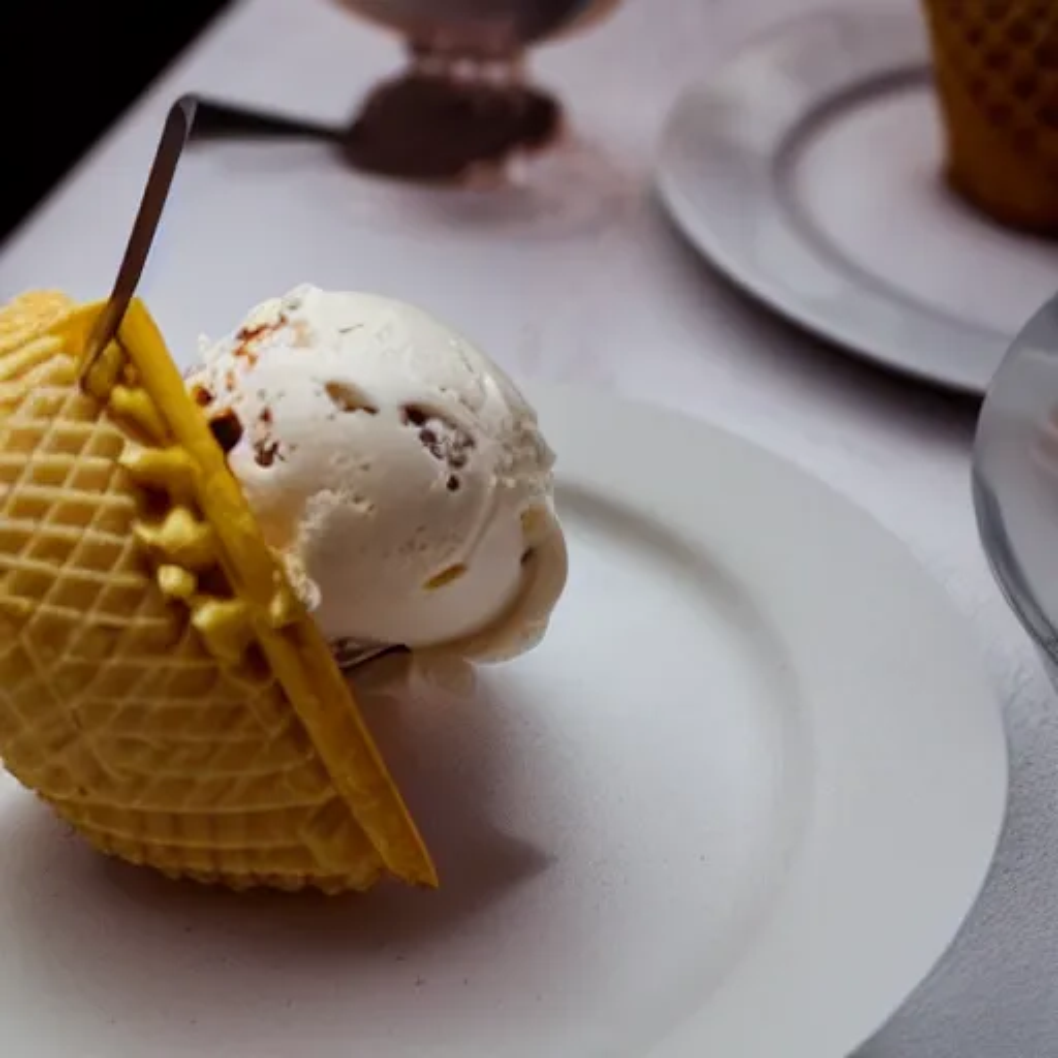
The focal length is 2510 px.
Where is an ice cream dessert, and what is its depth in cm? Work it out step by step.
Location: (387, 472)
Opposite edges: (251, 315), (532, 645)
Span in pixels = sqrt((532 - 251)**2 + (645 - 315)**2) = 433 px
Actual span ~ 6.8 cm
Distance = focal length * actual span / span in pixels = 2510 * 6.8 / 433 = 39.4 cm
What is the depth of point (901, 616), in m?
0.440
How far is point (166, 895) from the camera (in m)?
0.404
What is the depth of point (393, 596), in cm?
39.3
